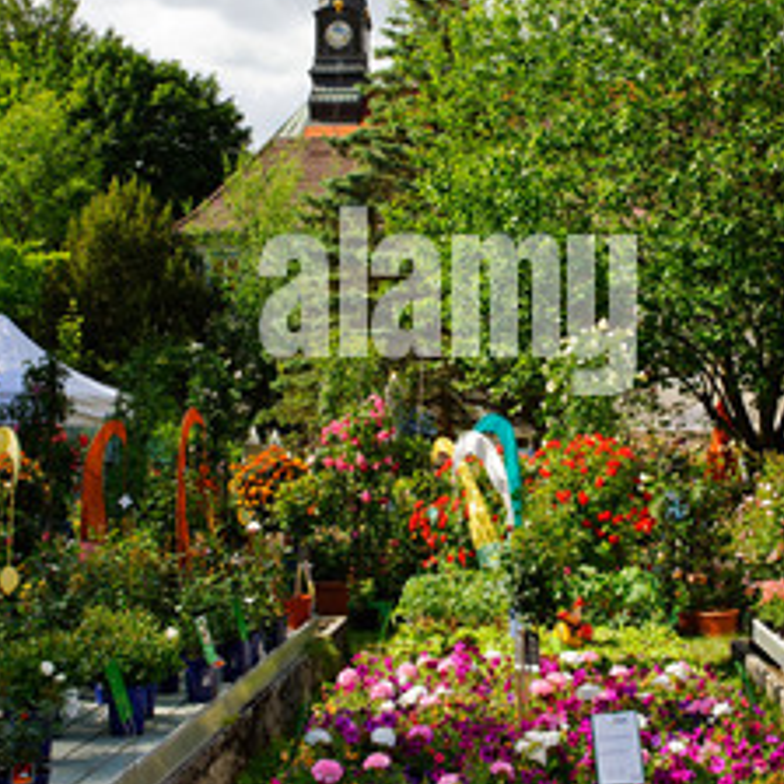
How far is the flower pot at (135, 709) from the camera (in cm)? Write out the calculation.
Endpoints: (129, 686), (129, 735)
True size ≈ 22.5 cm
Apparent size = 735 - 686 = 49 px
Focal length ≈ 1230 px
Depth = focal length * true size / apparent size = 1230 * 22.5 / 49 = 564.8 cm
